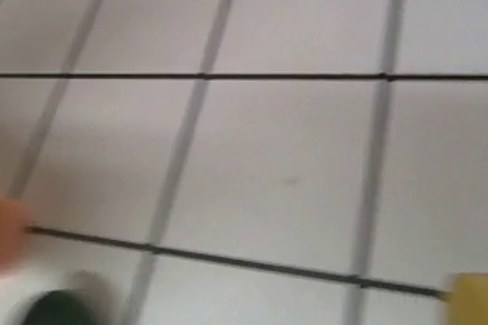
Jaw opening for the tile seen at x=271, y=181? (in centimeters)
8.9 cm.
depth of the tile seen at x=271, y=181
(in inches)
11.5 in.
